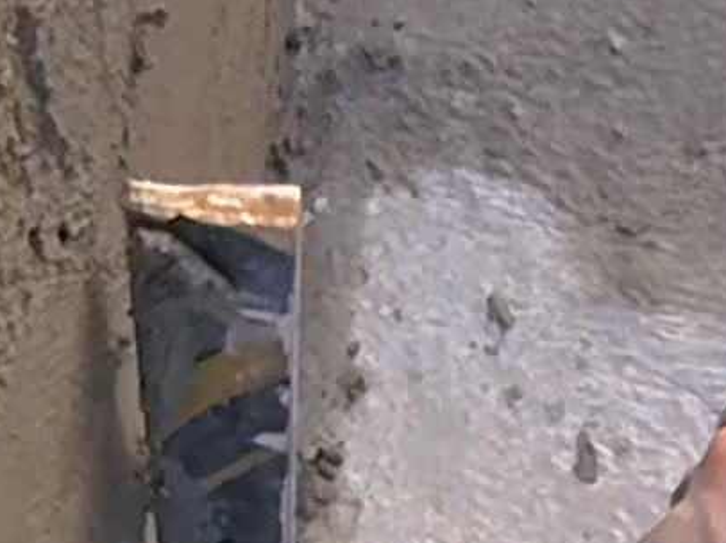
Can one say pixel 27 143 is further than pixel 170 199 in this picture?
No

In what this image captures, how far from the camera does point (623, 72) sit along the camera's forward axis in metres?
0.73

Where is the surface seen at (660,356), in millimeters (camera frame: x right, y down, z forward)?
(174, 50, 668)

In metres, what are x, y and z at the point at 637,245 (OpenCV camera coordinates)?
(0.166, -0.016, 0.691)

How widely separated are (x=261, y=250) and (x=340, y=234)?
37.8cm

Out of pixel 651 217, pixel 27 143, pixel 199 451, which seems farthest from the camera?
pixel 651 217

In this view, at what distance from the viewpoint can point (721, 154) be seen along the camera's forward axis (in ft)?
2.35

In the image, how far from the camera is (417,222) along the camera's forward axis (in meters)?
0.69

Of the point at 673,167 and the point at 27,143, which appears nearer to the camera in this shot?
the point at 27,143

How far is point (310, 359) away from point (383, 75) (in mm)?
189

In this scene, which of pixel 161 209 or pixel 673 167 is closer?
pixel 161 209

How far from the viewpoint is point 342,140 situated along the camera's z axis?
706 millimetres

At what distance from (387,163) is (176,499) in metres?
0.36

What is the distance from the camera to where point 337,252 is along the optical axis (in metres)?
0.68

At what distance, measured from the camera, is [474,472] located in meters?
0.64

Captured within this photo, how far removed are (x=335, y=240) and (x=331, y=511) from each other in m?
0.16

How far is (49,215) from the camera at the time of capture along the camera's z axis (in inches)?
10.06

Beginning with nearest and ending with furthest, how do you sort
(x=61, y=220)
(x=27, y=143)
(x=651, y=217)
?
1. (x=27, y=143)
2. (x=61, y=220)
3. (x=651, y=217)

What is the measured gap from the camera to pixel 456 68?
72.6 centimetres

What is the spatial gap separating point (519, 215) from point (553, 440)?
138 millimetres

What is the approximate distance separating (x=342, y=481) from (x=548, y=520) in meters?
0.12

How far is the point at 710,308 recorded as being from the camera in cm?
67.8

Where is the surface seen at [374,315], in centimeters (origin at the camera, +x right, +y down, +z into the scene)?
(0.7, 2.6, 67.1)
